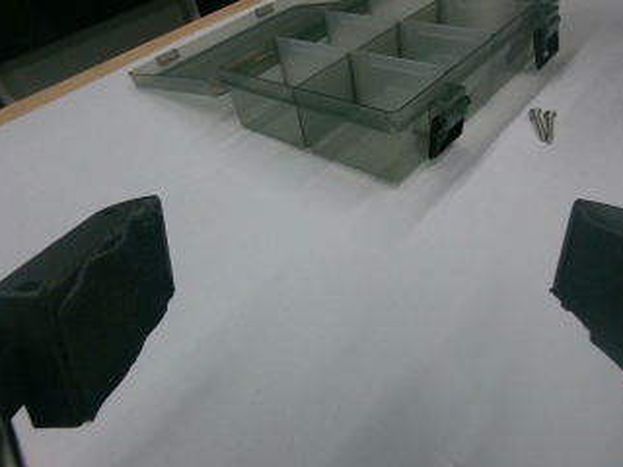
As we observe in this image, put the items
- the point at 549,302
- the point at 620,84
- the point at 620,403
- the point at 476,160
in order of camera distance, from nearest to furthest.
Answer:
the point at 620,403
the point at 549,302
the point at 476,160
the point at 620,84

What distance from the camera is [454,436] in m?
0.127

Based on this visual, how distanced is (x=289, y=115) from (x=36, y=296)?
0.633ft

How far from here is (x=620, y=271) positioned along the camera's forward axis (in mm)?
67

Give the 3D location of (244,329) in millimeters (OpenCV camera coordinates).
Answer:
(-26, 38, 169)

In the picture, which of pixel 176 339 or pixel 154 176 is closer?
pixel 176 339

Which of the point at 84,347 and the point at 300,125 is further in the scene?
the point at 300,125

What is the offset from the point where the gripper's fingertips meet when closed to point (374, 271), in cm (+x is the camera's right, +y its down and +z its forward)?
(1.1, 1.4, 6.8)

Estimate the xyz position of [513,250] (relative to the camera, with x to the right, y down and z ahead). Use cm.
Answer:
(8.5, 0.7, 17.3)

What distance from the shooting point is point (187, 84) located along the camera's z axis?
0.300m

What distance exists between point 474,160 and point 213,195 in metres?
0.142

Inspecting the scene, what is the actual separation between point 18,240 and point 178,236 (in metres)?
0.094

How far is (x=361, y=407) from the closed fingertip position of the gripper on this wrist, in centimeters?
6.2

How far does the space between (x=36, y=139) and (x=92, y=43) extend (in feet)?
4.688

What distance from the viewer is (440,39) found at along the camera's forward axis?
0.812 ft

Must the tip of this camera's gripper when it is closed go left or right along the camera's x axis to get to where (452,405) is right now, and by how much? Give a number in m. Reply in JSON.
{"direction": "right", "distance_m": 0.030}

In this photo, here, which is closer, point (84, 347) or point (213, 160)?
point (84, 347)

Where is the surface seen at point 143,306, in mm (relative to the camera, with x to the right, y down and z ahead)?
(-33, 14, 85)

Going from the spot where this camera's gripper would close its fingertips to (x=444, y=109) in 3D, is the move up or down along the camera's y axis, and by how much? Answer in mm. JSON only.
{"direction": "up", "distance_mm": 61}

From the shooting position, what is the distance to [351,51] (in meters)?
0.239

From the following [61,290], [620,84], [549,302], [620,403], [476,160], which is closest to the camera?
[61,290]

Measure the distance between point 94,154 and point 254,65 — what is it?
12.4 centimetres

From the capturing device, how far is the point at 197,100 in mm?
328

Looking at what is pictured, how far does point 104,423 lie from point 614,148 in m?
0.258

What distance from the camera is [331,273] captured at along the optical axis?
0.598 ft

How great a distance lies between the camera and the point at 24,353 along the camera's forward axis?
0.066 metres

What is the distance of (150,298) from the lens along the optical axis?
0.087m
